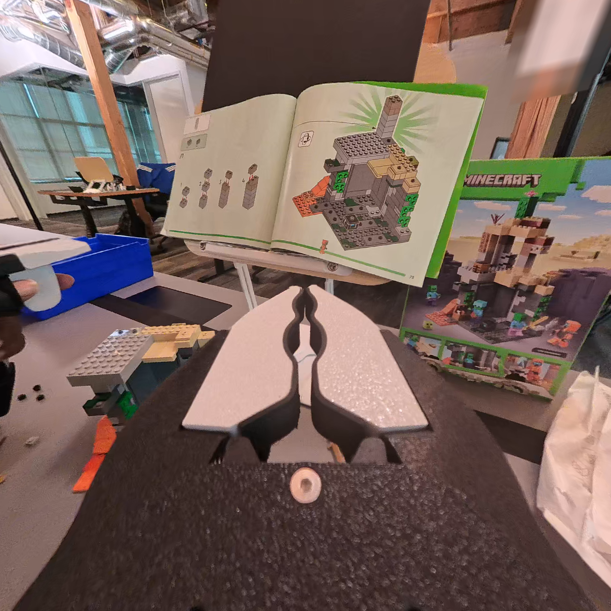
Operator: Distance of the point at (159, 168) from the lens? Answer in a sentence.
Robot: It's roughly 3681 millimetres from the lens.
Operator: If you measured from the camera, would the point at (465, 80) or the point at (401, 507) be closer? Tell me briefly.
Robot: The point at (401, 507), by the look of it.
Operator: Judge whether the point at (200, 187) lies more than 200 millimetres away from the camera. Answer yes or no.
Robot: Yes
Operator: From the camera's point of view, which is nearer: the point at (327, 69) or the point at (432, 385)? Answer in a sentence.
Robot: The point at (432, 385) is nearer.
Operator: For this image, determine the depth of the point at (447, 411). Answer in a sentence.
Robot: It's roughly 67 millimetres from the lens.
